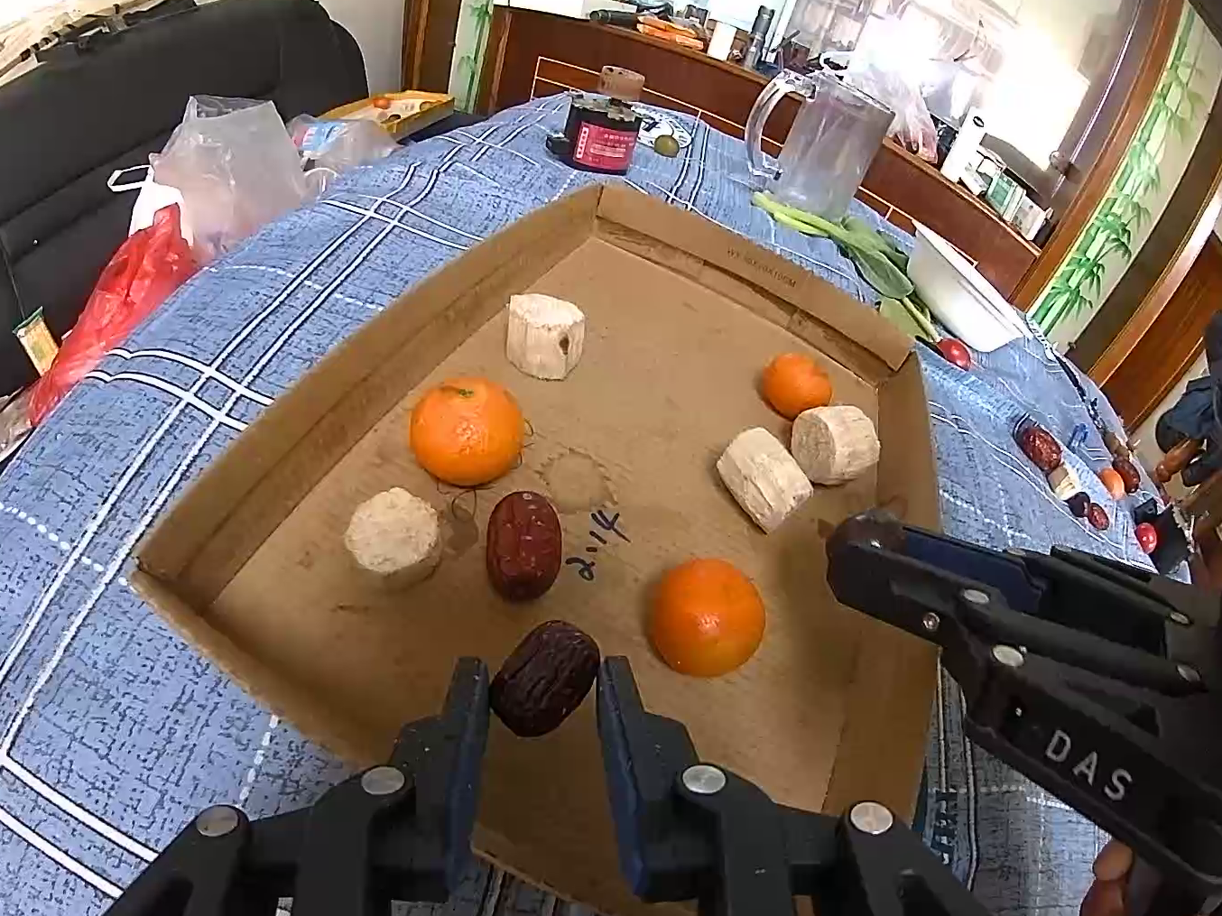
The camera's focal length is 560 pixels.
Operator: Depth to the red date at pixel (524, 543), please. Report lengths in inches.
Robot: About 6.0 inches from the camera.
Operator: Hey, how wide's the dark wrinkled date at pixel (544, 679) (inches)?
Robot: I'd estimate 0.8 inches.
